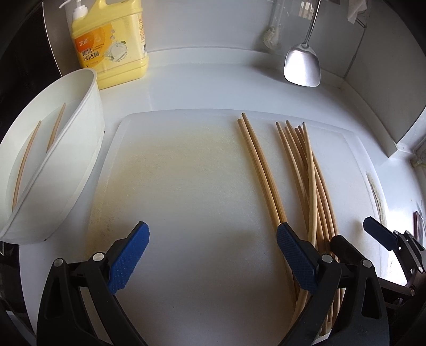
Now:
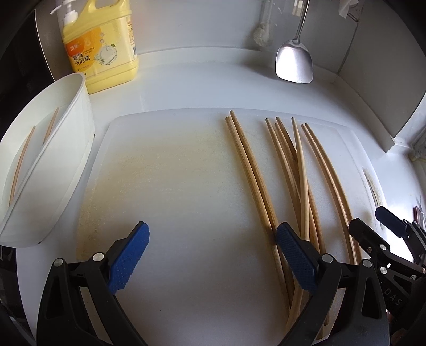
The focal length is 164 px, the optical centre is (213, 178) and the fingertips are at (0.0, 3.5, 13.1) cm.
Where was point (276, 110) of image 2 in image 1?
[285, 113]
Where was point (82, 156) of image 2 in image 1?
[93, 152]
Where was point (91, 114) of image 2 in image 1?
[102, 110]
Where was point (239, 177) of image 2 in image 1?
[252, 179]
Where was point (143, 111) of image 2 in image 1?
[153, 110]
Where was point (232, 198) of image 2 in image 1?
[245, 199]
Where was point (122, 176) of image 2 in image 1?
[135, 174]
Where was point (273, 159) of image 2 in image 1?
[284, 162]
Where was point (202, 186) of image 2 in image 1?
[216, 187]
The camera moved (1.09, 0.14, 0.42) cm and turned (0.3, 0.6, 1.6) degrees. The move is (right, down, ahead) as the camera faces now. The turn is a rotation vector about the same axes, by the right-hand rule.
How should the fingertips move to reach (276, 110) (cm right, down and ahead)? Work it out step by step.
Same point in image 1: (285, 113)
Lens distortion: too large to triangulate
Estimated depth ≈ 21.8 cm
Right of the camera ≈ 9.5 cm
Down from the camera ≈ -10.2 cm
Offset = (right, down, depth) - fingertips = (9.5, -10.2, 21.8) - (0.0, 3.5, 13.1) = (9.5, -13.7, 8.7) cm
Is that point where the fingertips would close? no
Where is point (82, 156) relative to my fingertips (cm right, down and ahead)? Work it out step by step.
Same point in image 1: (93, 152)
Lens distortion: too large to triangulate
Estimated depth ≈ 14.0 cm
Right of the camera ≈ -14.7 cm
Down from the camera ≈ -2.5 cm
Offset = (right, down, depth) - fingertips = (-14.7, -2.5, 14.0) - (0.0, 3.5, 13.1) = (-14.7, -6.0, 0.9) cm
Is that point where the fingertips would close? no
